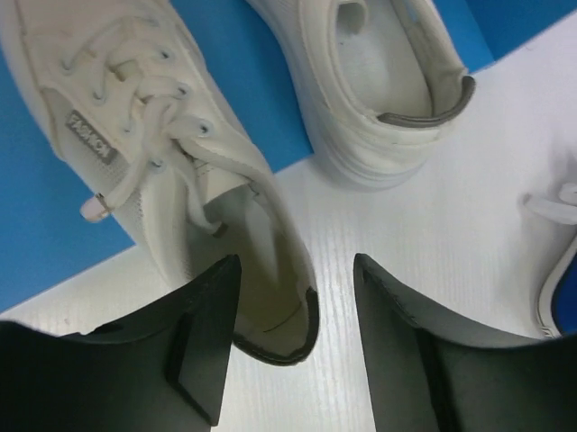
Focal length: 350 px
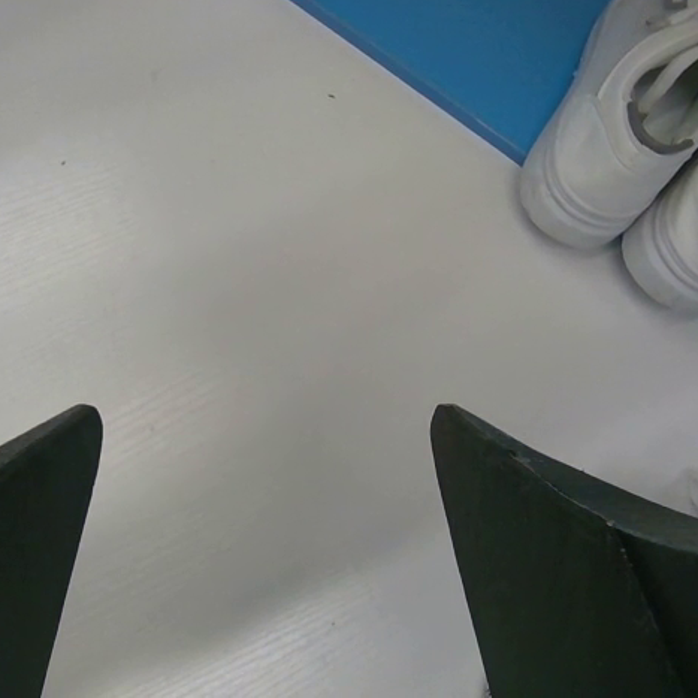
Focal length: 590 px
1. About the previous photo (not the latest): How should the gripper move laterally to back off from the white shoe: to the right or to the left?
Left
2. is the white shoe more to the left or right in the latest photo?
Right
